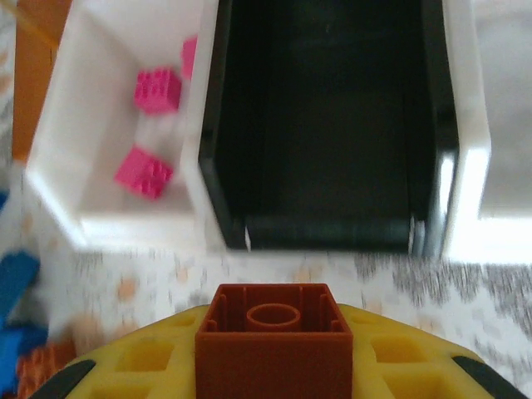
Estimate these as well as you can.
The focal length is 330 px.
Estimate the pink lego at x=143, y=174's real width, not how big it looks in the image.

Best guess: 0.036 m.

How far does the camera sit from the pink lego at x=143, y=174?

About 0.235 m from the camera.

